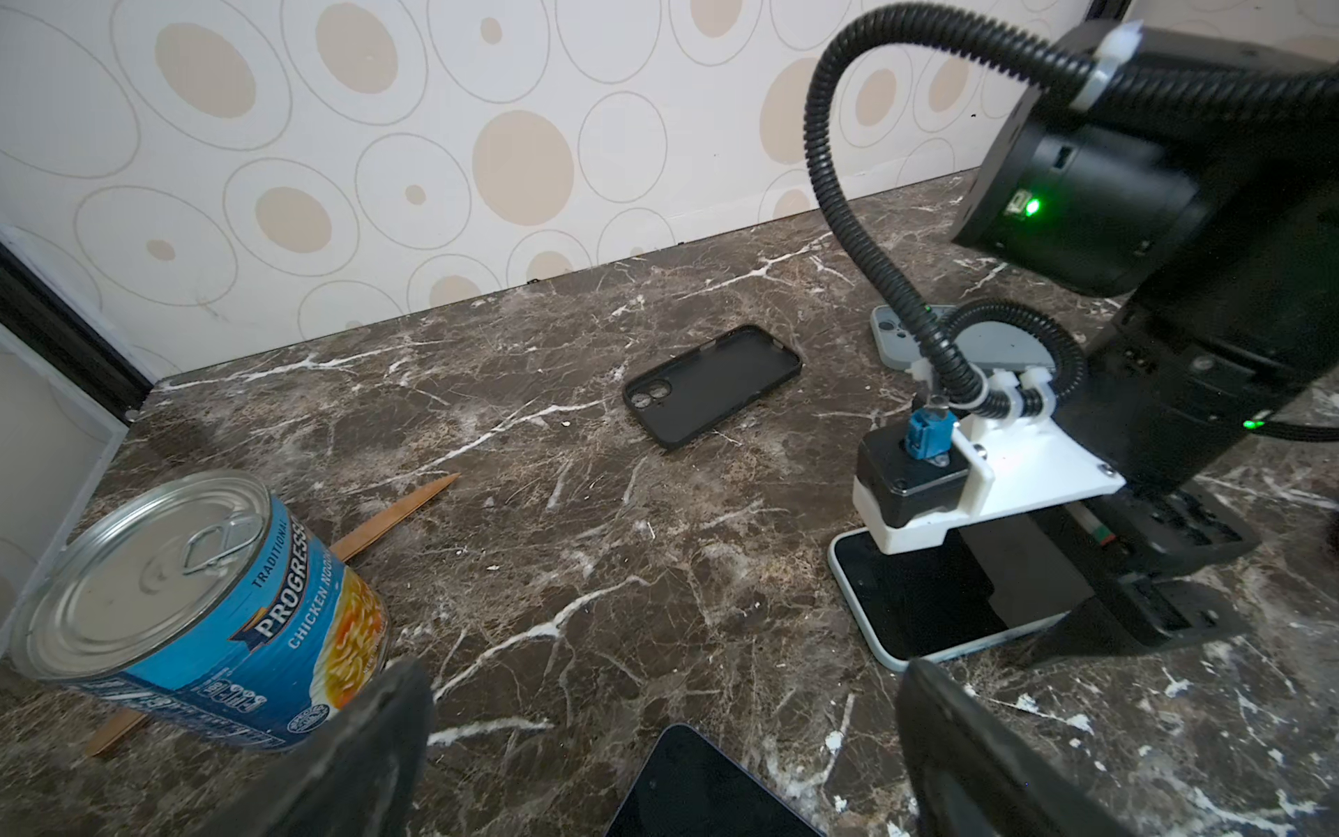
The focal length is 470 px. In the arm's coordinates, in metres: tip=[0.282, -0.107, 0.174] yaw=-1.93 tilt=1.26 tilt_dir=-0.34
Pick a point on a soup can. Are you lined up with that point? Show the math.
Soup can: at (197, 614)
Spot straight below the gripper: (684, 821)
Offset right in the image ≈ -0.175 m
Offset up in the image ≈ 0.048 m
Image right, in the arm's axes = (cos(yaw), sin(yaw)) = (cos(-1.93), sin(-1.93)) = (-0.352, -0.936)
Image up, in the arm's axes = (-sin(yaw), cos(yaw)) = (0.936, -0.352)
Move = offset right × image right + offset up × image up = -0.175 × (-0.352, -0.936) + 0.048 × (0.936, -0.352) = (0.107, 0.147) m
Goal = tip + move = (0.282, -0.107) + (0.107, 0.147) = (0.389, 0.040) m
Distance to move = √(0.107² + 0.147²) = 0.182 m
Lined up (within 0.02 m)? 0.182 ≥ 0.02, so no
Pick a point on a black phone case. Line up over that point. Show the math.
Black phone case: at (699, 388)
Spot straight below the gripper: (684, 821)
Offset right in the image ≈ 0.025 m
Offset up in the image ≈ 0.266 m
Image right, in the arm's axes = (cos(yaw), sin(yaw)) = (cos(-1.93), sin(-1.93)) = (-0.352, -0.936)
Image up, in the arm's axes = (-sin(yaw), cos(yaw)) = (0.936, -0.352)
Move = offset right × image right + offset up × image up = 0.025 × (-0.352, -0.936) + 0.266 × (0.936, -0.352) = (0.240, -0.117) m
Goal = tip + move = (0.282, -0.107) + (0.240, -0.117) = (0.522, -0.224) m
Distance to move = √(0.240² + (-0.117)²) = 0.267 m
Lined up before the move (within 0.02 m)? 0.267 ≥ 0.02, so no
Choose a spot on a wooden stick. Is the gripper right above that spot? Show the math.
Wooden stick: at (360, 538)
Spot straight below the gripper: (684, 821)
Offset right in the image ≈ -0.212 m
Offset up in the image ≈ 0.145 m
Image right, in the arm's axes = (cos(yaw), sin(yaw)) = (cos(-1.93), sin(-1.93)) = (-0.352, -0.936)
Image up, in the arm's axes = (-sin(yaw), cos(yaw)) = (0.936, -0.352)
Move = offset right × image right + offset up × image up = -0.212 × (-0.352, -0.936) + 0.145 × (0.936, -0.352) = (0.210, 0.147) m
Goal = tip + move = (0.282, -0.107) + (0.210, 0.147) = (0.492, 0.040) m
Distance to move = √(0.210² + 0.147²) = 0.256 m
Lined up (within 0.02 m)? 0.256 ≥ 0.02, so no
